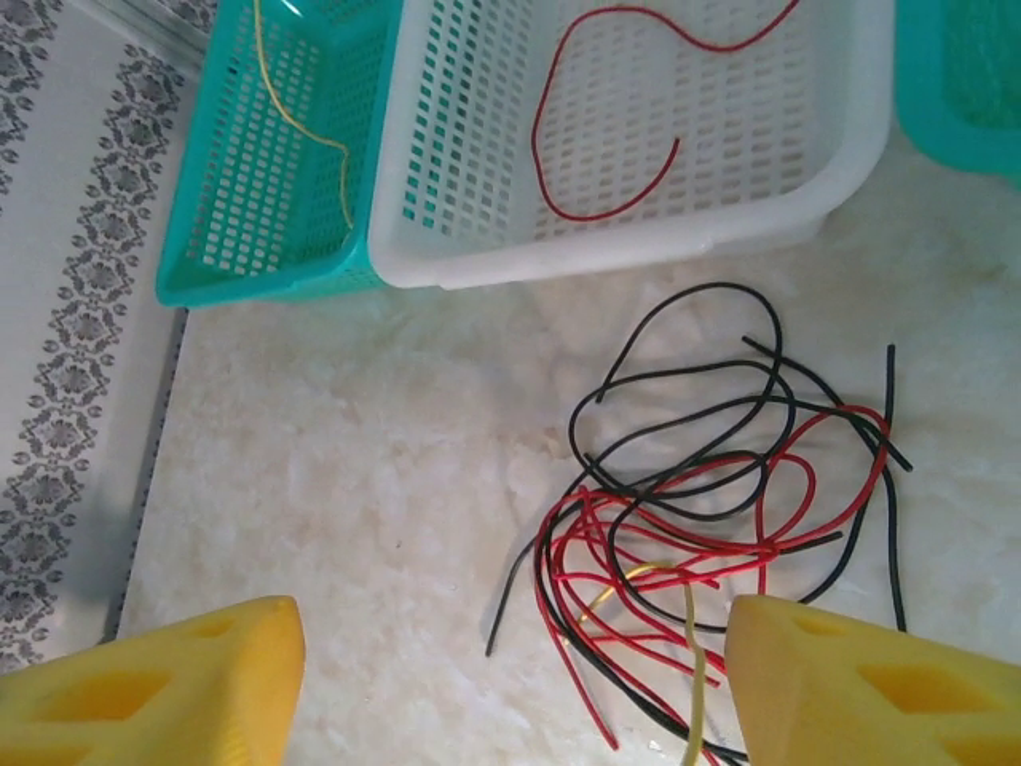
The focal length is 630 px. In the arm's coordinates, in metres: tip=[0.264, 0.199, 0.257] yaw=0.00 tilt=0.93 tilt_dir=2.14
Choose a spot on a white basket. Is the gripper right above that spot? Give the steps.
White basket: pixel (782, 120)
Going straight down, the gripper lands at: (829, 592)
Gap right in the image: about 0.013 m, ignoring height (the point only appears left of the landing spot because of the viewpoint)
Gap up in the image: about 0.245 m
Image right, in the arm's axes = (cos(yaw), sin(yaw)) = (cos(0.00), sin(0.00)) = (1.000, 0.000)
Image up, in the arm's axes = (-sin(yaw), cos(yaw)) = (0.000, 1.000)
Move = gap right * image right + gap up * image up = 0.013 * (1.000, 0.000) + 0.245 * (0.000, 1.000) = (0.013, 0.245) m
New position = tip + move = (0.264, 0.199) + (0.013, 0.245) = (0.277, 0.444) m
Distance to move = sqrt(0.013^2 + 0.245^2) = 0.245 m
Lined up (within 0.02 m)? 0.245 >= 0.02, so no
